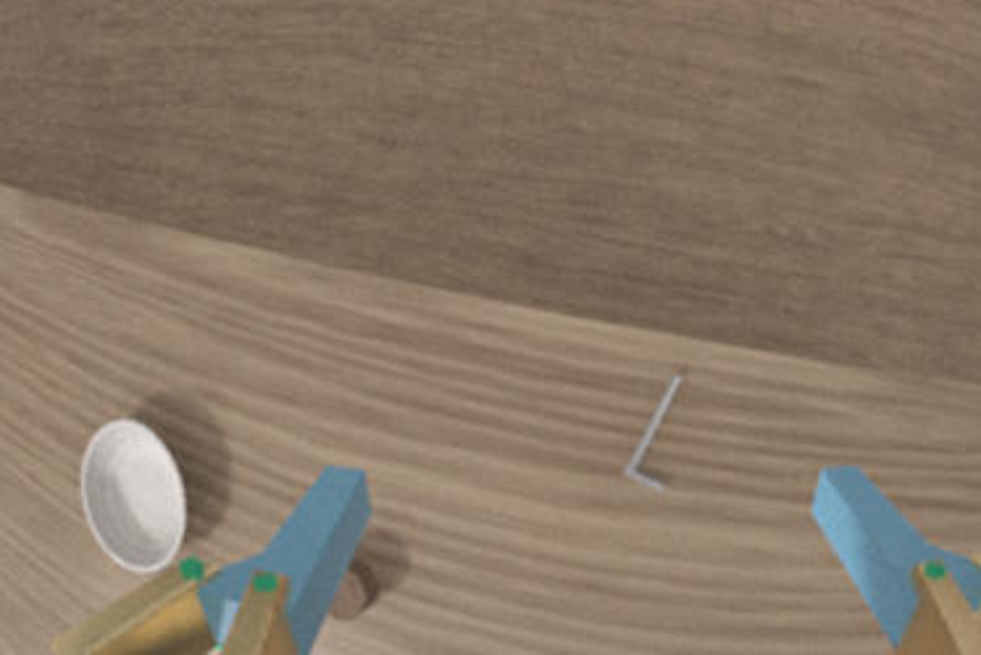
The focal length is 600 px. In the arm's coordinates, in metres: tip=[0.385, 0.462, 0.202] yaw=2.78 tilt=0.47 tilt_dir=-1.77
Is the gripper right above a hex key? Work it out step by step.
Hex key: at (648, 437)
Going straight down, the gripper lands at: (600, 448)
Error right in the image ≈ 0.025 m
Error up in the image ≈ 0.005 m
Image right, in the arm's axes = (cos(yaw), sin(yaw)) = (cos(2.78), sin(2.78)) = (-0.935, 0.354)
Image up, in the arm's axes = (-sin(yaw), cos(yaw)) = (-0.354, -0.935)
Move = error right × image right + error up × image up = 0.025 × (-0.935, 0.354) + 0.005 × (-0.354, -0.935) = (-0.025, 0.004) m
Target = tip + move = (0.385, 0.462) + (-0.025, 0.004) = (0.360, 0.466) m
Length of the move = √((-0.025)² + 0.004²) = 0.025 m
Lined up (within 0.02 m)? 0.025 ≥ 0.02, so no
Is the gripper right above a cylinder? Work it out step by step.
Cylinder: at (353, 593)
Going straight down, the gripper lands at: (600, 448)
Error right in the image ≈ -0.125 m
Error up in the image ≈ -0.084 m
Image right, in the arm's axes = (cos(yaw), sin(yaw)) = (cos(2.78), sin(2.78)) = (-0.935, 0.354)
Image up, in the arm's axes = (-sin(yaw), cos(yaw)) = (-0.354, -0.935)
Move = error right × image right + error up × image up = -0.125 × (-0.935, 0.354) + (-0.084) × (-0.354, -0.935) = (0.147, 0.034) m
Target = tip + move = (0.385, 0.462) + (0.147, 0.034) = (0.532, 0.496) m
Length of the move = √(0.147² + 0.034²) = 0.151 m
Lined up (within 0.02 m)? 0.151 ≥ 0.02, so no
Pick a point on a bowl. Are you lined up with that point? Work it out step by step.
Bowl: at (132, 495)
Going straight down, the gripper lands at: (600, 448)
Error right in the image ≈ -0.298 m
Error up in the image ≈ -0.059 m
Image right, in the arm's axes = (cos(yaw), sin(yaw)) = (cos(2.78), sin(2.78)) = (-0.935, 0.354)
Image up, in the arm's axes = (-sin(yaw), cos(yaw)) = (-0.354, -0.935)
Move = error right × image right + error up × image up = -0.298 × (-0.935, 0.354) + (-0.059) × (-0.354, -0.935) = (0.300, -0.050) m
Target = tip + move = (0.385, 0.462) + (0.300, -0.050) = (0.685, 0.412) m
Length of the move = √(0.300² + (-0.050)²) = 0.304 m
Lined up (within 0.02 m)? 0.304 ≥ 0.02, so no
